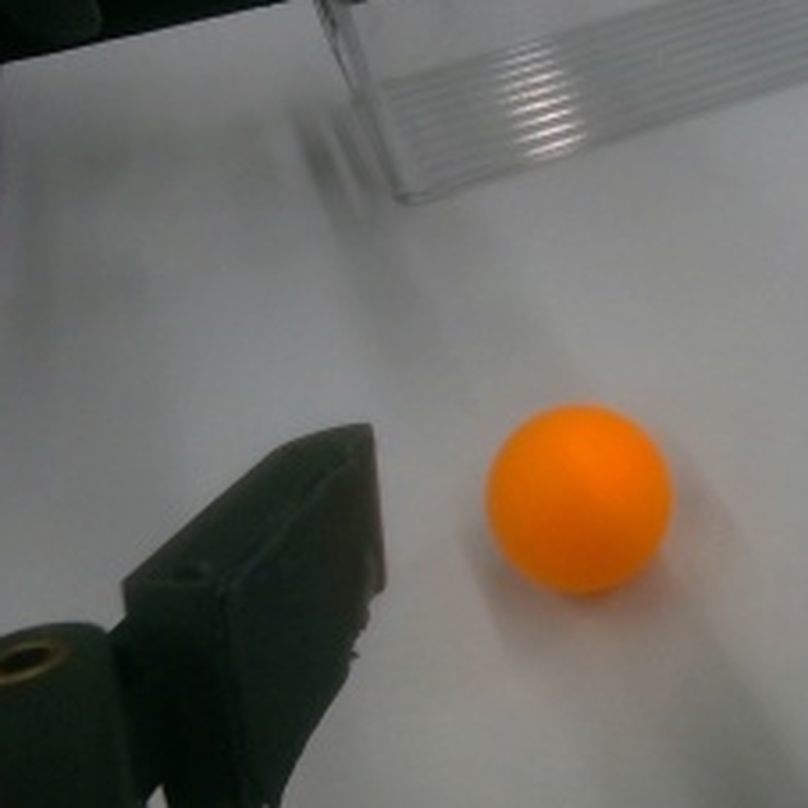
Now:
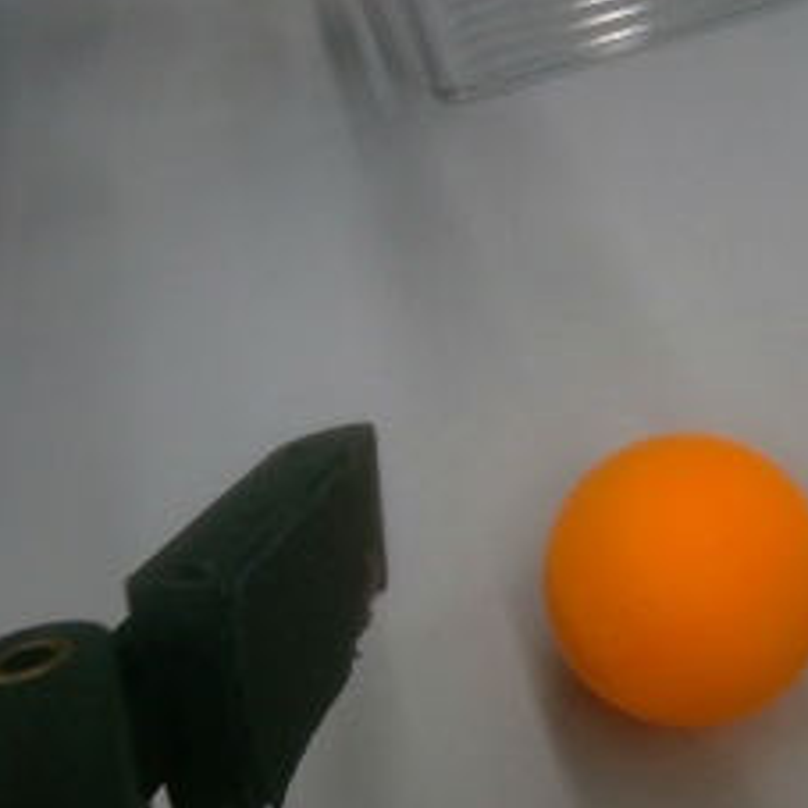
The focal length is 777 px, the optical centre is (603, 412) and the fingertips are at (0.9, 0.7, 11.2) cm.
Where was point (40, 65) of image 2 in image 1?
[74, 184]
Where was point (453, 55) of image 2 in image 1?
[409, 169]
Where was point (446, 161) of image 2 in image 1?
[406, 246]
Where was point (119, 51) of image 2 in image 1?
[139, 172]
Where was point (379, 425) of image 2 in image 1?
[374, 426]
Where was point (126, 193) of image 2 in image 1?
[153, 278]
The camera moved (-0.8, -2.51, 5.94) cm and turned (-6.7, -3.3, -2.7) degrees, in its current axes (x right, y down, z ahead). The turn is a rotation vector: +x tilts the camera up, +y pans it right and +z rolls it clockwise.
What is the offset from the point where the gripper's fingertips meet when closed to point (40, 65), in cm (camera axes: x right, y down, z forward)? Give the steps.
Same point in image 1: (74, 184)
Lens distortion: small
Without the rotation = (74, 184) rotated by (6.7, 3.3, 2.7) degrees = (129, 68)
Parallax in x = 129 - 40 = 89 px
Pixels from centre = 129 - 603 = -474 px
Depth = (focal length * move right - pixels from centre * move ahead) / parallax = (777 * (-0.8) - (-474) * 5.94) / 89 = (-621.6 - (-2815.56)) / 89 = 2193.96 / 89 = 24.7 cm
Right of the camera ≈ -18.1 cm
Down from the camera ≈ -11.2 cm
From the fingertips = (right, down, depth) - fingertips = (-18.1, -11.2, 24.7) - (0.9, 0.7, 11.2) = (-19.0, -11.9, 13.5) cm
Between the fingers? no
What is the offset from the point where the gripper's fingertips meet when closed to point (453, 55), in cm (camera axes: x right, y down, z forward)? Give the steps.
Same point in image 1: (409, 169)
Lens distortion: small
Without the rotation = (409, 169) rotated by (6.7, 3.3, 2.7) degrees = (462, 60)
Parallax in x = 462 - 453 = 9 px, too small to triangulate
Depth ≈ 21.5 cm
Right of the camera = (x - centre x) * depth / focal length = (453 - 603) * 21.5 / 777 = -4.2 cm
Down from the camera = (y - centre y) * depth / focal length = (55 - 412) * 21.5 / 777 = -9.9 cm
From the fingertips = (right, down, depth) - fingertips = (-4.2, -9.9, 21.5) - (0.9, 0.7, 11.2) = (-5.1, -10.6, 10.3) cm
Between the fingers? no
